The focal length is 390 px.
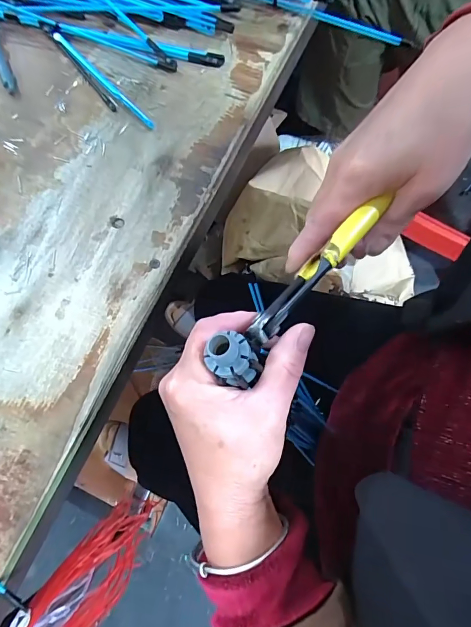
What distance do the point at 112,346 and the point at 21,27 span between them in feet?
1.169

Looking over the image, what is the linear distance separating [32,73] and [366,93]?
2.041ft

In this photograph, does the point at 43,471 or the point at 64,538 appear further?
the point at 64,538

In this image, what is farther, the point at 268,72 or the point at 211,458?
the point at 268,72

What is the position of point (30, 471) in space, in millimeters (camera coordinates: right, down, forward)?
(-142, 110, 261)

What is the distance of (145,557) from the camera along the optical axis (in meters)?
0.945

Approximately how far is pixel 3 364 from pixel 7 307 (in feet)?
0.150

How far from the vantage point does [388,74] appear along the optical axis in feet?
2.427

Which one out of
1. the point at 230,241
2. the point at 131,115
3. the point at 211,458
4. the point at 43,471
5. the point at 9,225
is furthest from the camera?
the point at 230,241

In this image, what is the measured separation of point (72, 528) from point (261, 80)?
837 mm

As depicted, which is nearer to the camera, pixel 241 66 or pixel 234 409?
pixel 234 409

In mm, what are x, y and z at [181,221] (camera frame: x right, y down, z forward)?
(-46, -77, 324)

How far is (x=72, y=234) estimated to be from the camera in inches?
12.67

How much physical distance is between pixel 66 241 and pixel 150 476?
33.7 cm

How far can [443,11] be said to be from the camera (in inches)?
23.81

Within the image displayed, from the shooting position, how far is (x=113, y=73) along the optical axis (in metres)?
0.378

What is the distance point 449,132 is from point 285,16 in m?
0.285

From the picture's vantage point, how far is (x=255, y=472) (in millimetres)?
201

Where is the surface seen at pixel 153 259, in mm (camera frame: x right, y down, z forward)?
(-67, -43, 313)

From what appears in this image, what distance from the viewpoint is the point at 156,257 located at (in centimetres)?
31.4

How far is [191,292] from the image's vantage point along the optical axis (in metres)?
1.114

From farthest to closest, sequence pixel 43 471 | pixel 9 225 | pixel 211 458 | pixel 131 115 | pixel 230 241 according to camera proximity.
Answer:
1. pixel 230 241
2. pixel 131 115
3. pixel 9 225
4. pixel 43 471
5. pixel 211 458

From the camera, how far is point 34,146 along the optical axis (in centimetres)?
34.9
